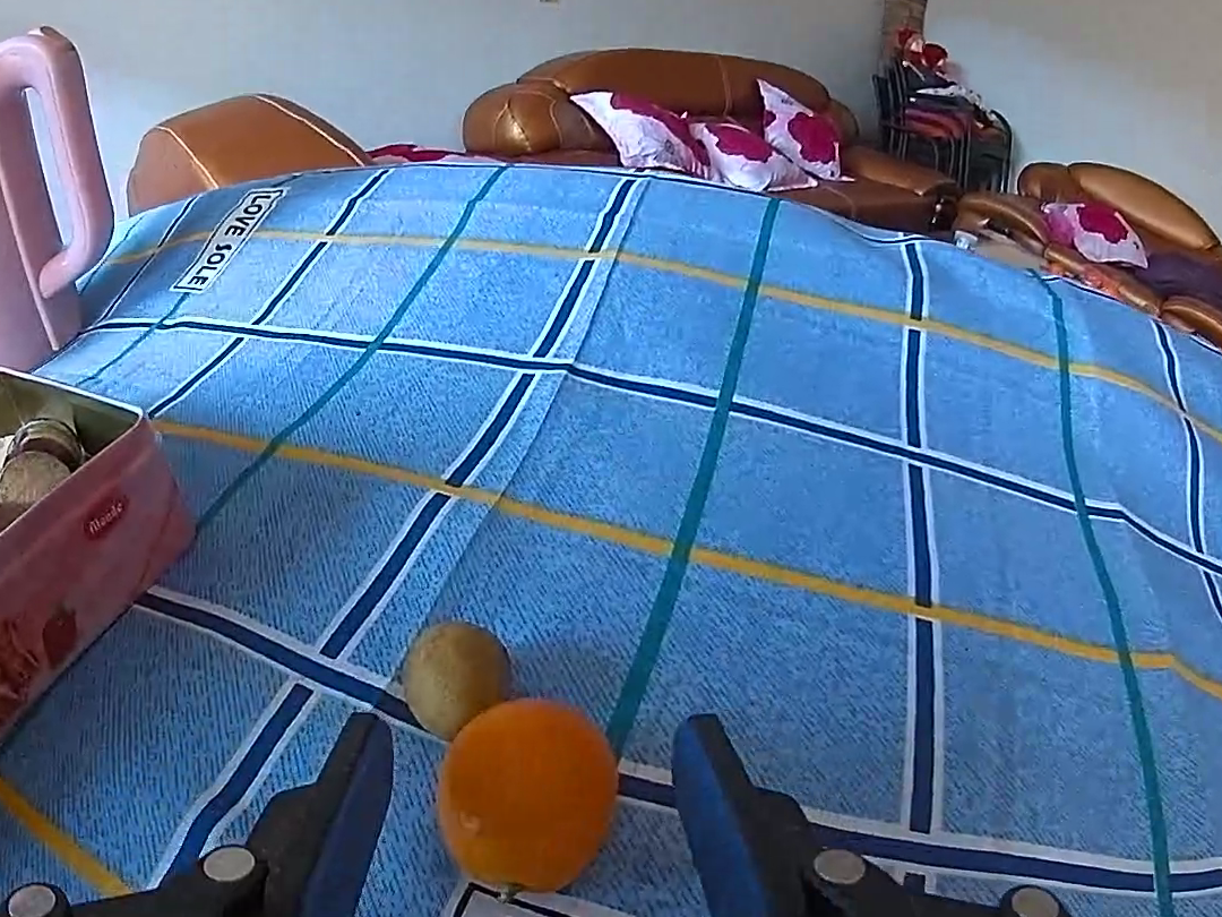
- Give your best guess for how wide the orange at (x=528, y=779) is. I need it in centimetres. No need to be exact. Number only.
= 3
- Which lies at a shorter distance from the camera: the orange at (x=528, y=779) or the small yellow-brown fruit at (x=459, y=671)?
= orange
